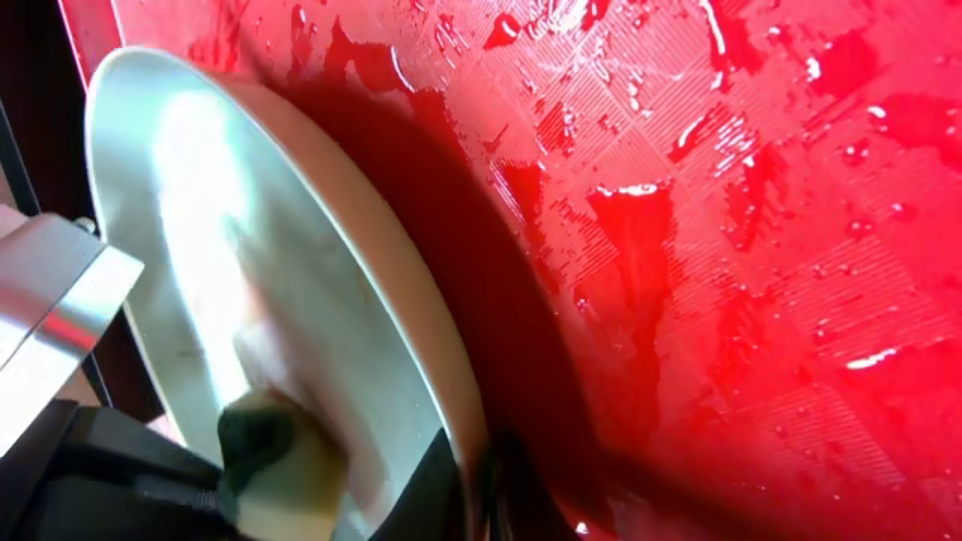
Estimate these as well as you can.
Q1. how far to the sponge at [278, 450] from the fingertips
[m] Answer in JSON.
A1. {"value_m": 0.071}

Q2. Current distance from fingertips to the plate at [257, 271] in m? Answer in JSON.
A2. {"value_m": 0.089}

